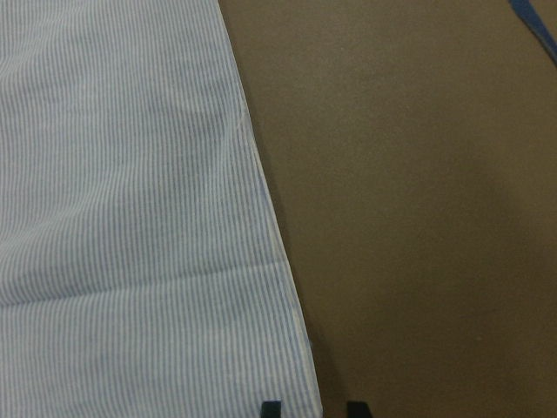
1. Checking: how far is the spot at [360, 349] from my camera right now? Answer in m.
0.168 meters
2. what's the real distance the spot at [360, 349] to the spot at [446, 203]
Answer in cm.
7.6 centimeters
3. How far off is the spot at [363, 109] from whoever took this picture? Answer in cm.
20.7 centimeters
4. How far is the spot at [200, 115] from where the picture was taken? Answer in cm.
21.9 centimeters
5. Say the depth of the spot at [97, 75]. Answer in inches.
9.4 inches
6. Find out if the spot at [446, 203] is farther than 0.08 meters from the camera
yes
